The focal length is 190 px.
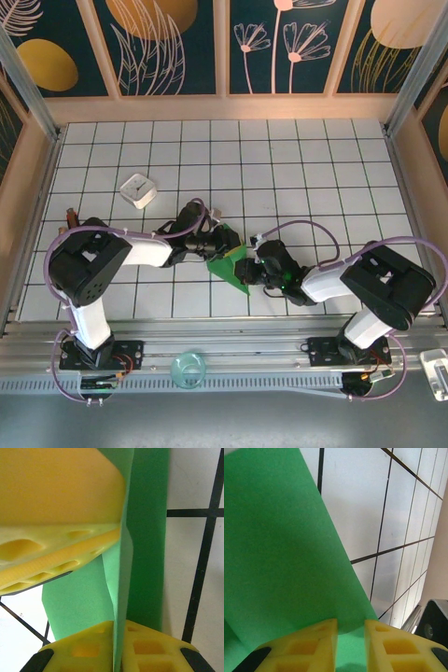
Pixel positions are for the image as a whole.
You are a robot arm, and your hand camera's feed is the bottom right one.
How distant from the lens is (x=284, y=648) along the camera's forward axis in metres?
0.065

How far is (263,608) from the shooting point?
0.281ft

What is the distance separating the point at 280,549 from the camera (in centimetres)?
7.8

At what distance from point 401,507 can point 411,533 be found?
0.082 meters

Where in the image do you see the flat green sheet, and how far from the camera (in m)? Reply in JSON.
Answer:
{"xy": [269, 541], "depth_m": 0.076}

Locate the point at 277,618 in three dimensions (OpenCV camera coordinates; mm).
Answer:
(-27, 28, 88)

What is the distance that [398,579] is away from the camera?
301 mm

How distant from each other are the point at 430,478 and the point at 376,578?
0.785 ft

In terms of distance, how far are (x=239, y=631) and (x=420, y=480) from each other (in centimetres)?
29.9

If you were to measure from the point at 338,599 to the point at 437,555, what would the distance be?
1.876 ft

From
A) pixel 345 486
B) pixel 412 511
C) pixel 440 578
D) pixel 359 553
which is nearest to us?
pixel 345 486

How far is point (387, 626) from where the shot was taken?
0.260ft

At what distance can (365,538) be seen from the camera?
0.171 meters

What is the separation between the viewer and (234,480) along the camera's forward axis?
0.224 ft

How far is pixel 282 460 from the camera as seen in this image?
6.8 cm

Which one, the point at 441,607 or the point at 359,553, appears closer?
the point at 441,607

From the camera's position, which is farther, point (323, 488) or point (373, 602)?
point (373, 602)

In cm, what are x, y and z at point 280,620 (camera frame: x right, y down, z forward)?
(-2.6, 2.9, 8.9)
